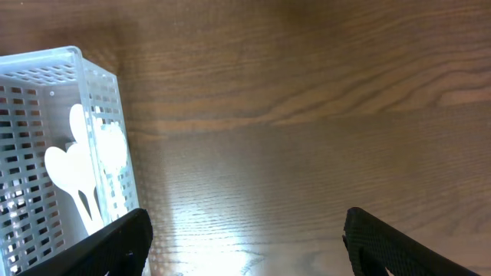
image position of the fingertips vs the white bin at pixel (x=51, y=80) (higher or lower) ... Lower
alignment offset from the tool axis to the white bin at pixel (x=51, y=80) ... Left: 24.0 cm and up: 0.8 cm
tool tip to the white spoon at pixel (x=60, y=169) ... 32.6 cm
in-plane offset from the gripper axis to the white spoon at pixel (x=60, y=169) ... Left: 23.8 cm and down: 10.0 cm
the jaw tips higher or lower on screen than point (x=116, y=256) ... Higher
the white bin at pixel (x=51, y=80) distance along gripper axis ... 23.6 cm
